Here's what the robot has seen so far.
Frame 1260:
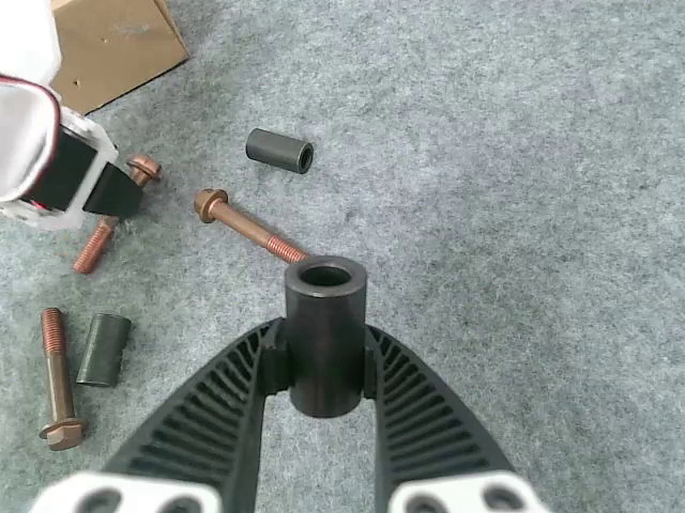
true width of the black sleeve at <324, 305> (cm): 2
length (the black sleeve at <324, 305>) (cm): 4
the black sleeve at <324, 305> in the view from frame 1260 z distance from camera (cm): 11
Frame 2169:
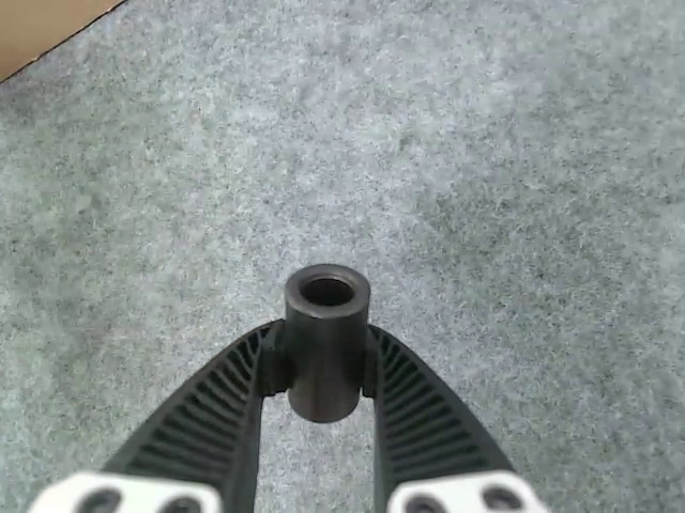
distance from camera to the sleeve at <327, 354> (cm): 11
